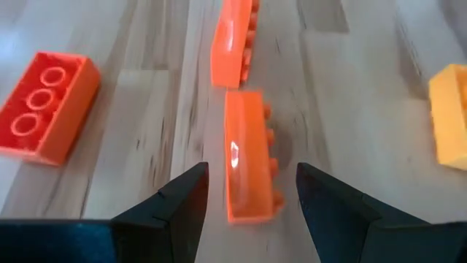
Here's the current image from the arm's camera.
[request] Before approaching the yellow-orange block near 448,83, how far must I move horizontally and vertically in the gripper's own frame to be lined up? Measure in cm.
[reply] Right 12.7 cm; up 3.4 cm
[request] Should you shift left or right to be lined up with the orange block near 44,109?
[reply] Left
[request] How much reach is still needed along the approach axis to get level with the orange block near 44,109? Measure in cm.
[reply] Roughly 2.9 cm
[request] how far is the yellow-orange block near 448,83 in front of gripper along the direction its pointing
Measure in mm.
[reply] Roughly 56 mm
